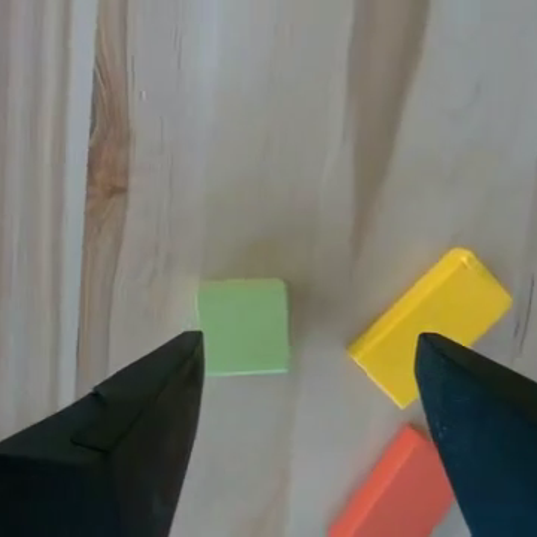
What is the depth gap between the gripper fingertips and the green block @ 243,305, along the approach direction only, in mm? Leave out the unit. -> 59
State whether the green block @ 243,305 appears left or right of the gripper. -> left
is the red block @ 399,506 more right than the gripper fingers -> yes
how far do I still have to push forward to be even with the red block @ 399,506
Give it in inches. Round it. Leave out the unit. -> 2
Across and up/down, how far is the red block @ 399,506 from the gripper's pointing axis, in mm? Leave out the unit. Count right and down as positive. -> [40, 102]
